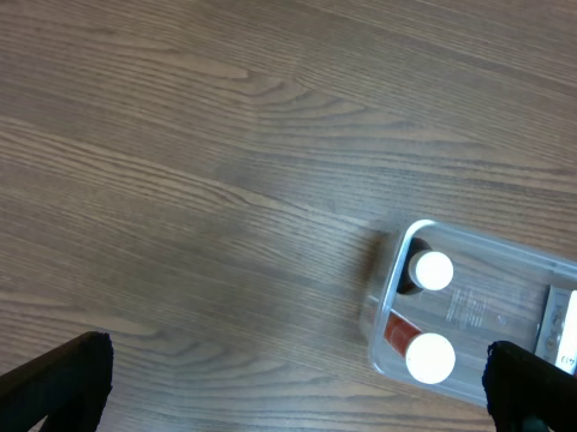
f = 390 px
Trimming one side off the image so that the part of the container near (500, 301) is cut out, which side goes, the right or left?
right
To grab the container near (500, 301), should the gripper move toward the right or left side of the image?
right
